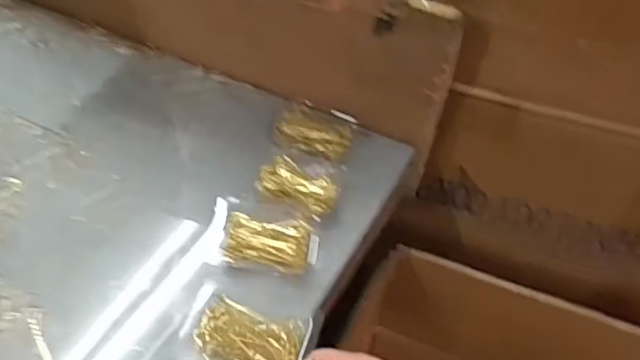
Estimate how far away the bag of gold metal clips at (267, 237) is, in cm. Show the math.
Opposite edges: (215, 217), (319, 244)
Actual size ~ 8.9 cm
Size in the image = sqrt((319 - 215)**2 + (244 - 217)**2) = 107 px
Focal length ~ 600 px
Depth = focal length * actual size / size in the image = 600 * 8.9 / 107 = 49.9 cm
